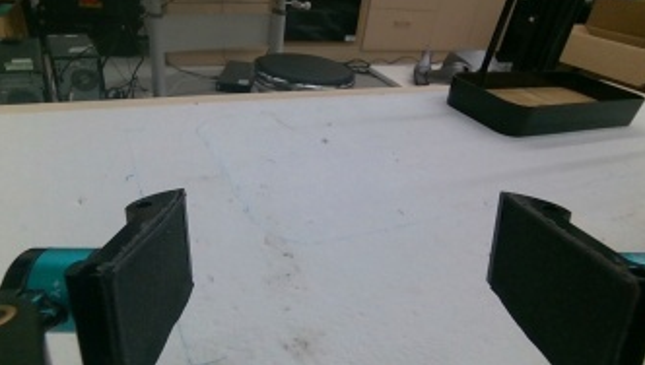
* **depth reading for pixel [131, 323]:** 68 millimeters.
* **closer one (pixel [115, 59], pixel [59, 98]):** Pixel [59, 98].
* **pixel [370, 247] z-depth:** 233 millimeters.
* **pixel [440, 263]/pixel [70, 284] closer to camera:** Pixel [70, 284].
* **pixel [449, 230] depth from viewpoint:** 258 millimeters.
